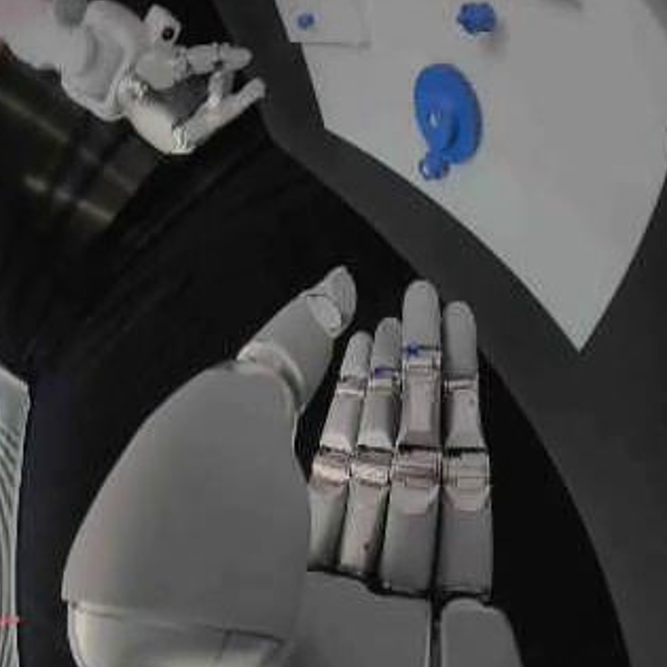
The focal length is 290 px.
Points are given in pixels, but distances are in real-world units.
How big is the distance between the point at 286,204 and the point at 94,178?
87.9cm

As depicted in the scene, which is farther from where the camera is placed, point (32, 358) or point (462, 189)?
point (32, 358)

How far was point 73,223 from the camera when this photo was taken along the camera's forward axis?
963 mm

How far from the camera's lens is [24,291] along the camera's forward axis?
0.926 metres

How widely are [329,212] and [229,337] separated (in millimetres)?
456

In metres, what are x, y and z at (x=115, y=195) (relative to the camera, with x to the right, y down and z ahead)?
(-0.950, -0.560, 1.036)

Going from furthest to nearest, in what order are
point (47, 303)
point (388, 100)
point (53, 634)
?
point (47, 303) > point (53, 634) > point (388, 100)

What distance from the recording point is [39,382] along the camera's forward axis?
1099 millimetres

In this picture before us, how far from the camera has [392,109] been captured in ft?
0.806

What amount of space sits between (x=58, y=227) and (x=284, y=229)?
1089mm

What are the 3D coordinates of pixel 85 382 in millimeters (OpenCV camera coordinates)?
(-1079, 126, 949)

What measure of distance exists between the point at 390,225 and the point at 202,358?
2.191 feet

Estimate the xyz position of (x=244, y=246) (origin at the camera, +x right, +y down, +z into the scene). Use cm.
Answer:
(-30.3, -25.2, 97.5)

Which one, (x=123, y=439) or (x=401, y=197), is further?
(x=123, y=439)

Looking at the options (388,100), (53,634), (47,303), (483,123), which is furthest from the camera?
(47,303)

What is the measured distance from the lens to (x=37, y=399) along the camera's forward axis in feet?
3.433

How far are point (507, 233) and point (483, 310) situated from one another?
9.1 cm

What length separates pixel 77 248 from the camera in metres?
1.031

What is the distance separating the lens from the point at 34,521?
714 millimetres

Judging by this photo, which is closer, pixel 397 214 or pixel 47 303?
pixel 397 214

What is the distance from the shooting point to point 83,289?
1.142m

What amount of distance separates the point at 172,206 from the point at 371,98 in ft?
4.147

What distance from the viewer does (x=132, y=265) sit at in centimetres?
116.4
